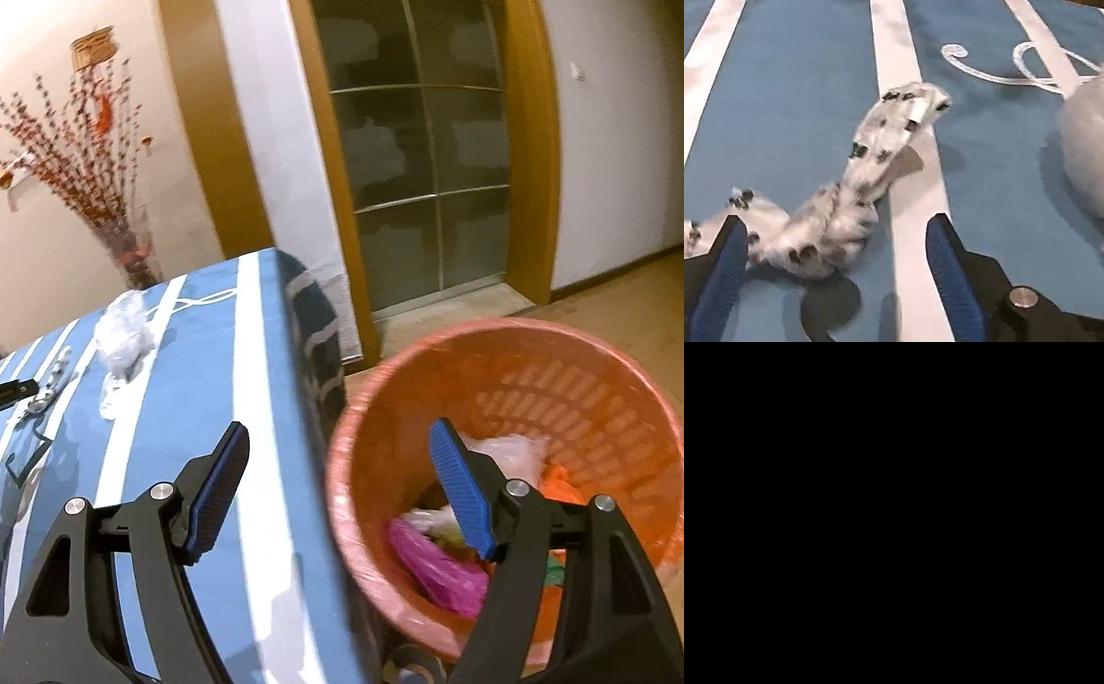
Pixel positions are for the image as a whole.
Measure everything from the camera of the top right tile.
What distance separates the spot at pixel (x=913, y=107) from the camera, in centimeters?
17.4 cm.
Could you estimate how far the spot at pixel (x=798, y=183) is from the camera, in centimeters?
18.3 cm.
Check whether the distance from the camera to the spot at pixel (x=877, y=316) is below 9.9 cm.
Nope.
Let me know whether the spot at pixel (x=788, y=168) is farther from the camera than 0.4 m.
Nope.
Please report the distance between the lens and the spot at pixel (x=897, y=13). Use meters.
0.291 m.
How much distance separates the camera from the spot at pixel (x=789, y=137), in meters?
0.200 m.
